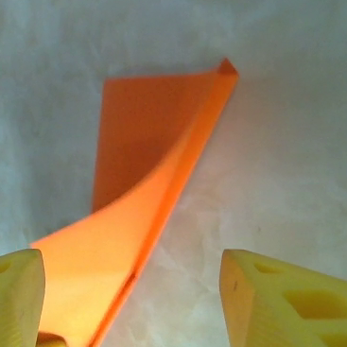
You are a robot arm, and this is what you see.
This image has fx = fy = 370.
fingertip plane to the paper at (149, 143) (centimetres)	8.8
